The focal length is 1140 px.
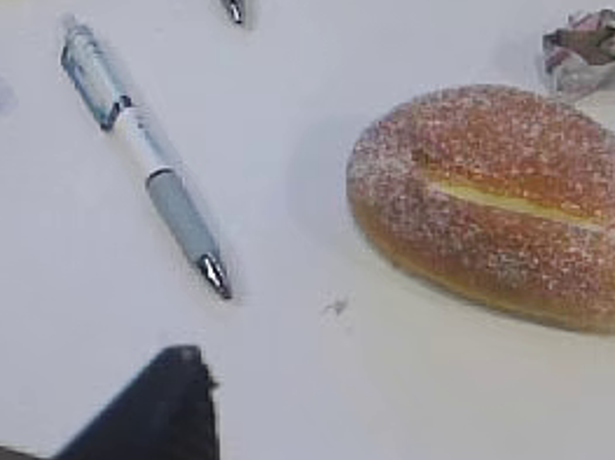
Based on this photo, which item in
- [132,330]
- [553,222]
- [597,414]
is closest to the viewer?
[553,222]

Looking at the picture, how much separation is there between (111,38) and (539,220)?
212 millimetres

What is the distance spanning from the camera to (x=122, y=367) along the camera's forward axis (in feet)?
1.244

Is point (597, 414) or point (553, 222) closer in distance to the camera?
point (553, 222)

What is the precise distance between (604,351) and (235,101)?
0.167m

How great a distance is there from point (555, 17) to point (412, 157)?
13.1 cm

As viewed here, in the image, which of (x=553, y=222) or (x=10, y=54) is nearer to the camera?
(x=553, y=222)

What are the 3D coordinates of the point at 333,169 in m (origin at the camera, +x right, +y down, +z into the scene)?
(0.009, -0.022, 0.412)

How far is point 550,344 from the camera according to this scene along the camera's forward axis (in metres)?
0.363

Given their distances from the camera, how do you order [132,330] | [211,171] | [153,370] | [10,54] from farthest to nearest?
[10,54], [211,171], [132,330], [153,370]

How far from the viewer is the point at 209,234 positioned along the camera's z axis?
1.300 feet

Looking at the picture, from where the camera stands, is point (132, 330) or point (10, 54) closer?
point (132, 330)

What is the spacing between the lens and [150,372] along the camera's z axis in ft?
0.370

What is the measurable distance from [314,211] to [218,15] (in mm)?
106

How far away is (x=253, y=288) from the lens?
0.389m

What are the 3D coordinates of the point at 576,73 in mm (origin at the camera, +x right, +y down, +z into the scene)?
(96, -56, 399)

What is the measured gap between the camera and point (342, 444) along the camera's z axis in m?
0.355

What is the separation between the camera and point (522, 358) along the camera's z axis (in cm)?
36.2

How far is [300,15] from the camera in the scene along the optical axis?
45.7cm

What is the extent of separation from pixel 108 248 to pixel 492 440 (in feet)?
0.482

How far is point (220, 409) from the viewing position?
1.203 ft

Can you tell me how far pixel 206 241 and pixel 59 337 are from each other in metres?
0.055

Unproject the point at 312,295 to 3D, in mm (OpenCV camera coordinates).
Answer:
(2, 22, 385)
